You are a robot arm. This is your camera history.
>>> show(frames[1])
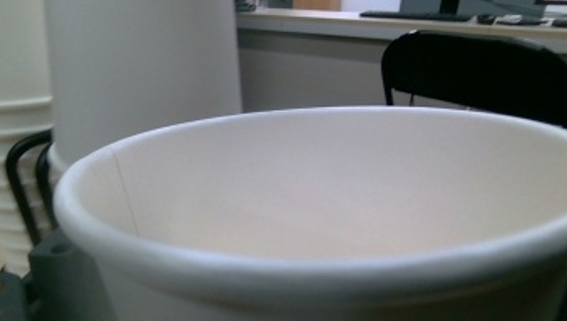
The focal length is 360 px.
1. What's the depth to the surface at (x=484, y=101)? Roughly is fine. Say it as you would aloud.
eighty-seven centimetres
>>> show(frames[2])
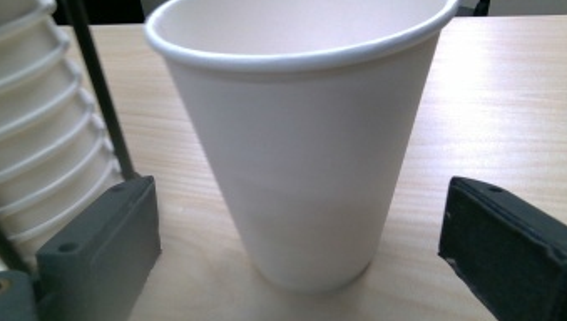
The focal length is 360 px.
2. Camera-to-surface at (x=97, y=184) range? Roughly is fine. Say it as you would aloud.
fifteen centimetres
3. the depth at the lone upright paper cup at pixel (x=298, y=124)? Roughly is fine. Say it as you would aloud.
nine centimetres
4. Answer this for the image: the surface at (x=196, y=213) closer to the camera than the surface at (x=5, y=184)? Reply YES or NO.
NO
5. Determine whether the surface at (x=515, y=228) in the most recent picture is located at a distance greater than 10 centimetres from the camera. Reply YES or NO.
NO
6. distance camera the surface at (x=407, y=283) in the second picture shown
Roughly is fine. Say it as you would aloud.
fifteen centimetres
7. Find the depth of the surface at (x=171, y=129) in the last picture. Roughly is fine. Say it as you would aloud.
twenty-seven centimetres
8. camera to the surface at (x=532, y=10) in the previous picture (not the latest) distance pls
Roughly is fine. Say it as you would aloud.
one hundred fifty-four centimetres
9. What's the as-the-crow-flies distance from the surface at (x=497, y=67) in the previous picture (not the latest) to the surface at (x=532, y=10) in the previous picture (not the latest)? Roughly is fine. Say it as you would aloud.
one hundred one centimetres
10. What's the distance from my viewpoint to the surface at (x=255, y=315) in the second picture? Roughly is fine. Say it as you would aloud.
fourteen centimetres
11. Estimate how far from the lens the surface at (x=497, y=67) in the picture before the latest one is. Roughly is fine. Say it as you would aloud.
eighty centimetres
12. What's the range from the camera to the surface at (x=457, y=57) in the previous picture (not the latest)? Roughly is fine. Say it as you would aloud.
eighty-four centimetres
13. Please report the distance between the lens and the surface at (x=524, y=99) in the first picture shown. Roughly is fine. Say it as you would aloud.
eighty-one centimetres
